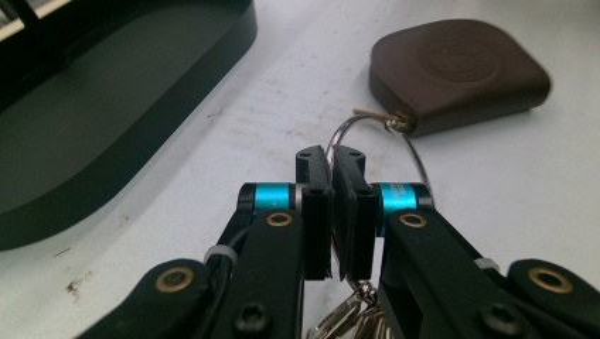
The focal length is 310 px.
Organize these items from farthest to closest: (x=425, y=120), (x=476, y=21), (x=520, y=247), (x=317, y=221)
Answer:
(x=476, y=21) → (x=425, y=120) → (x=520, y=247) → (x=317, y=221)

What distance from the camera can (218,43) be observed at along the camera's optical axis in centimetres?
22.4

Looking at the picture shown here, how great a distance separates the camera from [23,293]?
0.15 m

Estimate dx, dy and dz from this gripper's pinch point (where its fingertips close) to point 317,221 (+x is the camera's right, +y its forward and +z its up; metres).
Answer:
(-0.005, -0.027, -0.007)

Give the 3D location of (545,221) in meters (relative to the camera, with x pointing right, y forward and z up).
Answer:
(0.134, 0.167, -0.028)

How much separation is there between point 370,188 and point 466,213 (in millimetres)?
114

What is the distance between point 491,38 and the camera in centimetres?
21.5

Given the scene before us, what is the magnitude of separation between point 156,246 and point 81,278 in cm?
3.9

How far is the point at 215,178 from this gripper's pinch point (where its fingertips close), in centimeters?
9.8

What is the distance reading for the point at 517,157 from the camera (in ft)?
0.63

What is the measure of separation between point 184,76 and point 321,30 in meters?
0.14

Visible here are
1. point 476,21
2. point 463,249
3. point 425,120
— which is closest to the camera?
point 463,249

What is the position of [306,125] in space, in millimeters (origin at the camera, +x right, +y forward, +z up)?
(4, 213, 31)

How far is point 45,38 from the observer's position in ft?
0.80

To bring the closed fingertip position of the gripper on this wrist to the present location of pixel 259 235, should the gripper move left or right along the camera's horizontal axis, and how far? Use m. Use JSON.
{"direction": "left", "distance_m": 0.019}

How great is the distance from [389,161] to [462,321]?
0.15 meters

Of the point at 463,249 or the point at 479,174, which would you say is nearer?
the point at 463,249

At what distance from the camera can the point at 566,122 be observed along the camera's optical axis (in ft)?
0.68

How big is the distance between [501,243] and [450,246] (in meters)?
0.12

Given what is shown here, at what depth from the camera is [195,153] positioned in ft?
0.66

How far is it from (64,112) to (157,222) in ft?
0.43

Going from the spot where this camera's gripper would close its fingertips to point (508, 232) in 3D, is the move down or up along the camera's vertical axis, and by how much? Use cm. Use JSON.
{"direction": "down", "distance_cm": 2.6}

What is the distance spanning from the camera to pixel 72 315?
146 mm

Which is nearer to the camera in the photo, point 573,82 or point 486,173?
point 486,173

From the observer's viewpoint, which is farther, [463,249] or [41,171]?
[41,171]

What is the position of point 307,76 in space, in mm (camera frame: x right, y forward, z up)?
(6, 243, 73)

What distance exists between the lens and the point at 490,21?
0.28 meters
